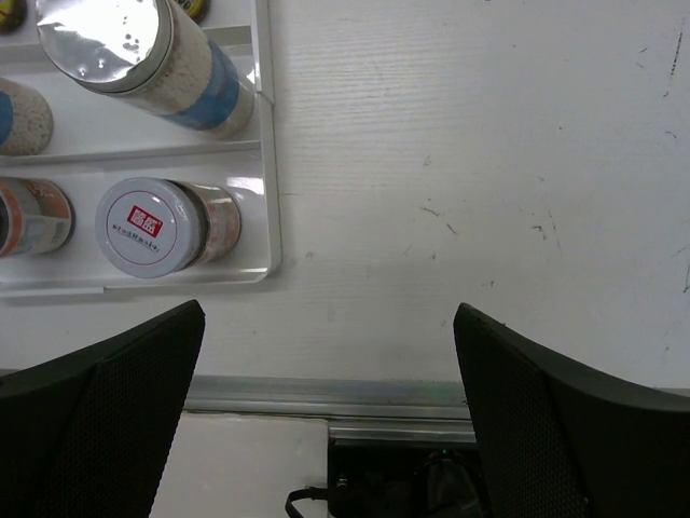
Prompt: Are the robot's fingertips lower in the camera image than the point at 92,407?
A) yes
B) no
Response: B

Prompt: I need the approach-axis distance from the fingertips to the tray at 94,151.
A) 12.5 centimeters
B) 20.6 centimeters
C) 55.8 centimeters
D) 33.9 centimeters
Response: B

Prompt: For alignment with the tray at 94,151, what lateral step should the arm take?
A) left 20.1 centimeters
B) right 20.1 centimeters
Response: A

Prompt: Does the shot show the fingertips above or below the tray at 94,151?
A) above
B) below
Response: B

